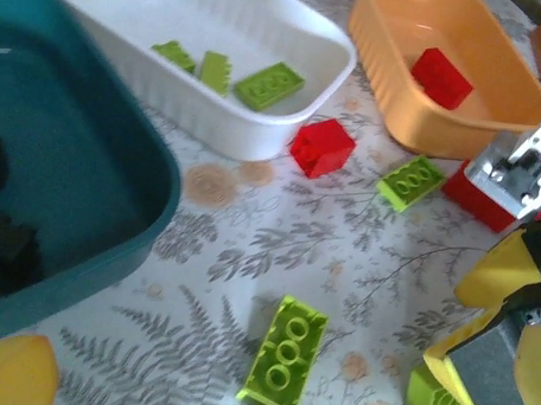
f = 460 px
Q: Hey, can you tell whether the small lime brick at <267, 87> is left or right of the gripper in this picture?
A: left
Q: depth check: moving the green brick at <286, 357> to the small lime brick at <267, 87>, does it go closer to the camera or farther from it?
A: farther
Q: Quick check: if the gripper pushes 16 cm straight ahead, do the fingertips go beyond the red lego at <323, 146>? Reply YES or NO.
A: NO.
Q: When the red lego at <323, 146> is moved to the green brick at <286, 357>, is the motion up or down in the image?
A: down
Q: The gripper should line up with the red lego at <323, 146>; which way should it move sideways?
A: right
Q: From what you can see on screen, is the small lime brick at <267, 87> up or down from the green brick at <286, 357>?
A: up
